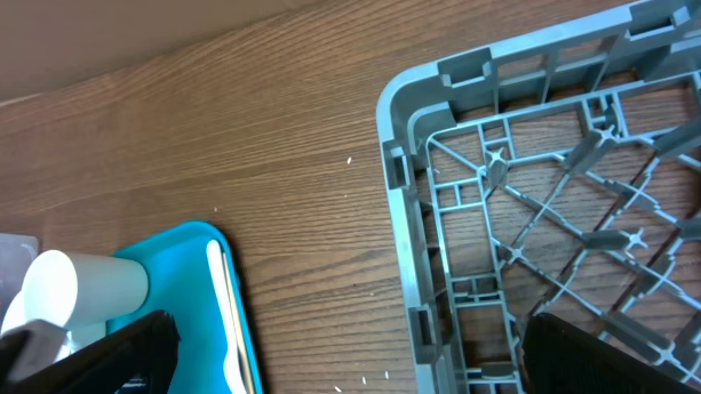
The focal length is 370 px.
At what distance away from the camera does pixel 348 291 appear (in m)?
0.318

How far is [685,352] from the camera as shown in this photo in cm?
22.0

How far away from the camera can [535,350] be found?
9.0 centimetres

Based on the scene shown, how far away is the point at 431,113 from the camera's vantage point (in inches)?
9.94

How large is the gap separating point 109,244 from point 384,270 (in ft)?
1.110

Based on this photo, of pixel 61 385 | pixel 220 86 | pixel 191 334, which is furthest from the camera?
pixel 220 86

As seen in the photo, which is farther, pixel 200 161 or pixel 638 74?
pixel 200 161

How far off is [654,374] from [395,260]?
9.66 inches

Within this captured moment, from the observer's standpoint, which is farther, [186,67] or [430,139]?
[186,67]

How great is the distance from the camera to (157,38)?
1.365ft

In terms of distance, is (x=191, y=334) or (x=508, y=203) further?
(x=191, y=334)

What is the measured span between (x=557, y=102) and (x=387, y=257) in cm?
17.2

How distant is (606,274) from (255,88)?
34.6 cm

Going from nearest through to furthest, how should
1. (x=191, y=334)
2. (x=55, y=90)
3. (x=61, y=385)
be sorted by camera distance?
(x=61, y=385) → (x=191, y=334) → (x=55, y=90)

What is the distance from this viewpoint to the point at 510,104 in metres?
0.279

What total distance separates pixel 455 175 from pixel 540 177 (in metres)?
0.061

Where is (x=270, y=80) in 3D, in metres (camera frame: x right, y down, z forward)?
(-0.082, -0.119, 0.379)

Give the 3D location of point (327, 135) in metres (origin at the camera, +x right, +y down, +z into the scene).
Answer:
(-0.021, -0.057, 0.346)

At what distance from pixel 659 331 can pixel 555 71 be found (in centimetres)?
18.0

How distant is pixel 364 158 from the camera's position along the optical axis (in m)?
0.329

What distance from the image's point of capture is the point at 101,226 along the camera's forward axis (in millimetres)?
446

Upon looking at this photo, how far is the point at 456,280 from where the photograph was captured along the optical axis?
0.276 m

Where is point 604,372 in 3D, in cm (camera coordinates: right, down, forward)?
(4.6, 3.2, 6.7)
